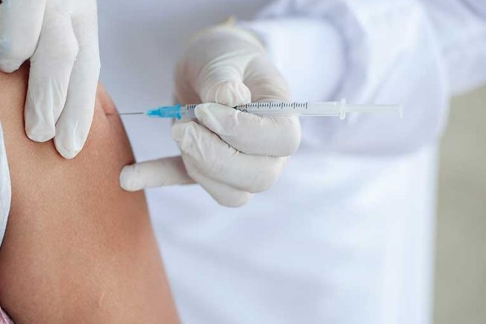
Set the gripper width for the syringe barrel: how wide is it?
Answer: 0.7 centimetres.
How long is the syringe at pixel (279, 110) in reality?
Answer: 15.7 centimetres.
dist the syringe barrel at pixel (295, 108) to the white latex glove at pixel (25, 17)?
Answer: 16.1 centimetres.
What is the distance between the camera and the white latex glove at pixel (25, 17)?
Answer: 59.0 centimetres.
Could you estimate how far the syringe at pixel (279, 110) is from the camera?
Answer: 63.0 centimetres.
